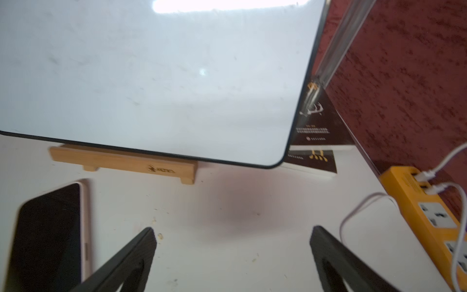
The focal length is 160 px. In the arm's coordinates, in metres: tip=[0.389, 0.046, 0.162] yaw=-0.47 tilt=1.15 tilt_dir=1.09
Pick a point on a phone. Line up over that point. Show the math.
Phone: pixel (49, 265)
Going straight down, the gripper lands at: (227, 264)
Gap right in the image: about -0.210 m
Gap up in the image: about -0.004 m
Image right, in the arm's axes = (cos(yaw), sin(yaw)) = (cos(-0.47), sin(-0.47)) = (0.892, -0.453)
Image up, in the arm's axes = (-sin(yaw), cos(yaw)) = (0.453, 0.892)
Move = gap right * image right + gap up * image up = -0.210 * (0.892, -0.453) + (-0.004) * (0.453, 0.892) = (-0.189, 0.092) m
Target = tip + move = (0.389, 0.046) + (-0.189, 0.092) = (0.200, 0.138) m
Distance to move = sqrt((-0.189)^2 + 0.092^2) = 0.210 m
Already lined up (within 0.02 m)? 0.210 >= 0.02, so no
